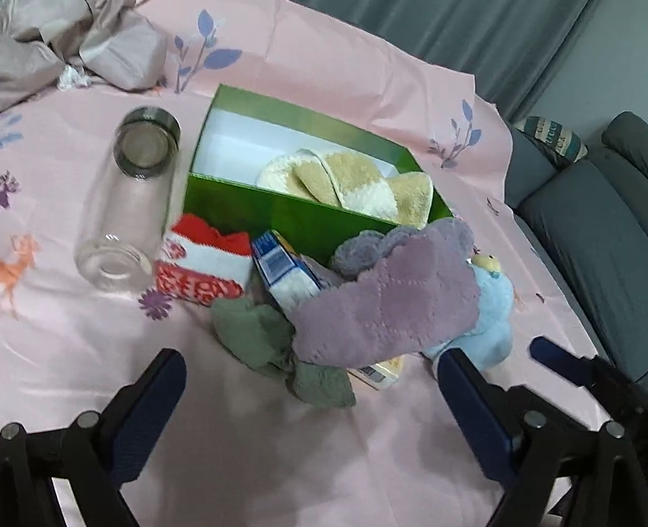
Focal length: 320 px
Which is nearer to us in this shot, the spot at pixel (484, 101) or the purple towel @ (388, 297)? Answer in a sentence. Of the spot at pixel (484, 101) and the purple towel @ (388, 297), the shallower in depth is the purple towel @ (388, 297).
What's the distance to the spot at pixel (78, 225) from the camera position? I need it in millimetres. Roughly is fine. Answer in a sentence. By my estimate, the spot at pixel (78, 225) is 198 millimeters from the camera.
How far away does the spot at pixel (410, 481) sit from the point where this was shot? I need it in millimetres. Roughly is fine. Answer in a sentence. The spot at pixel (410, 481) has a depth from the camera of 181 millimeters.
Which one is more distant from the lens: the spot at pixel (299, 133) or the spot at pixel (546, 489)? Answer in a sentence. Of the two, the spot at pixel (299, 133) and the spot at pixel (546, 489), the farther is the spot at pixel (299, 133).
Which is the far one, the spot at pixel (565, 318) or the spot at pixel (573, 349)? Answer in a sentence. Given the spot at pixel (565, 318) and the spot at pixel (573, 349), the farther one from the lens is the spot at pixel (565, 318).
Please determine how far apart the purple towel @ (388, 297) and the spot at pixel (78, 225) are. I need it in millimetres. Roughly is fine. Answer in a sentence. Going straight from the purple towel @ (388, 297) to the spot at pixel (78, 225) covers 234 millimeters.
